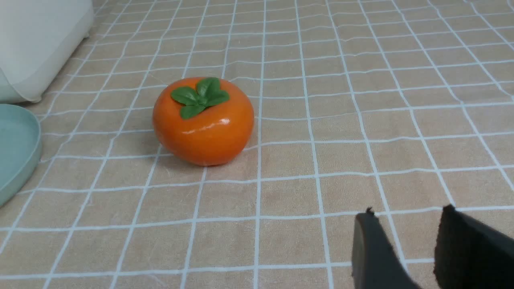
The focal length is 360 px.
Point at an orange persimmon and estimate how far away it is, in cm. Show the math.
Pixel: (203, 120)
Opposite edges: (153, 121), (254, 121)
Size in the image = 254 − 153 = 101 px
True size ≈ 8.4 cm
Distance = focal length × true size ÷ size in the image = 360 × 8.4 ÷ 101 = 29.9 cm
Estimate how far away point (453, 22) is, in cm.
48.1
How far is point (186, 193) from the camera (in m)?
0.306
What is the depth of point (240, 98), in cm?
31.1
